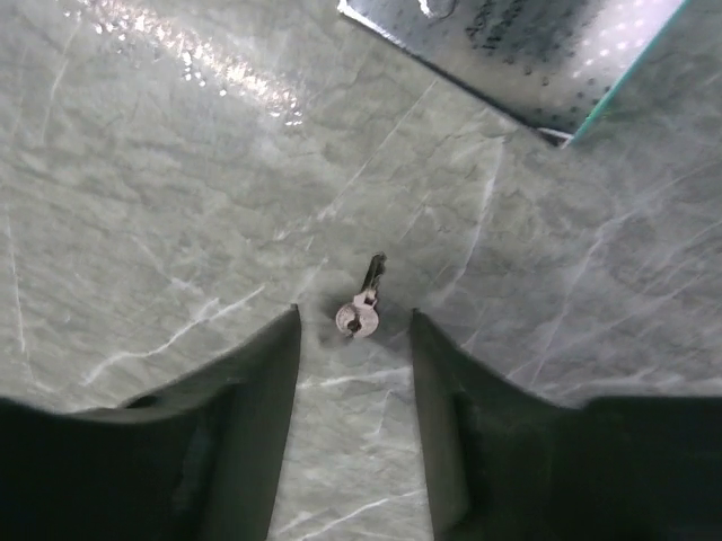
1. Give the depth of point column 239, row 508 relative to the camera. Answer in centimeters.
8.6 centimeters.
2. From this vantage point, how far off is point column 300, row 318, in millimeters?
164 millimeters.
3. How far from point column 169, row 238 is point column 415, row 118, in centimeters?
9.8 centimeters.
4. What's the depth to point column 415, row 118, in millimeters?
119 millimeters.
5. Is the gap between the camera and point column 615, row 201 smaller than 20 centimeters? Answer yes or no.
Yes.
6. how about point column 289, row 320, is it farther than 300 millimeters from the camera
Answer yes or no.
No.
